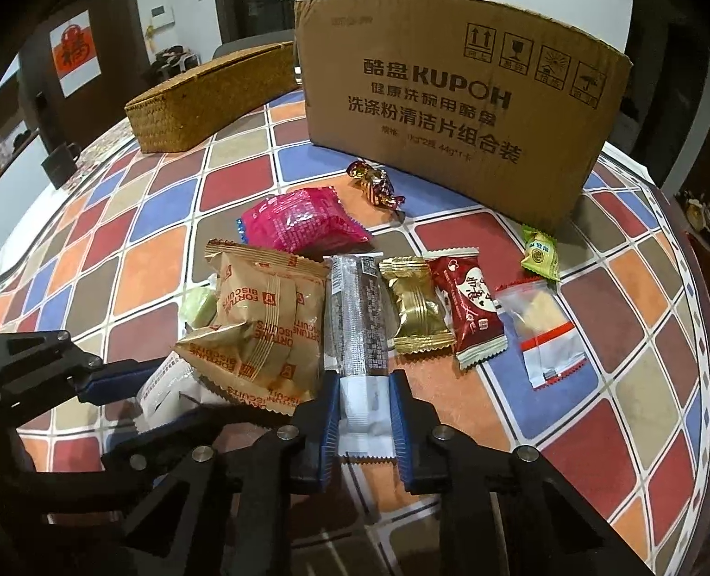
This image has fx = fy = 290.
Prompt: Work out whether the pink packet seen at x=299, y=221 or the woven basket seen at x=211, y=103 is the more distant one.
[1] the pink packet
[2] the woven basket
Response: 2

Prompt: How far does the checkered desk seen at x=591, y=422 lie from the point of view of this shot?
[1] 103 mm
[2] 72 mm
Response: 1

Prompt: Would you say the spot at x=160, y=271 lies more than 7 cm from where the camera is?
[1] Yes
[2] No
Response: 1

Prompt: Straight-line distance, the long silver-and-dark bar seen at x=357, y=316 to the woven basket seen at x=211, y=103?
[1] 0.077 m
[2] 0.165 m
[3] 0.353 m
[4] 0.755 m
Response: 3

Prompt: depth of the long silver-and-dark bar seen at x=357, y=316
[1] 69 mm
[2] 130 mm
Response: 2

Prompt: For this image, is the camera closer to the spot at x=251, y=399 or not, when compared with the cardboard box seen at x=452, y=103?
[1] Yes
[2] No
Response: 1

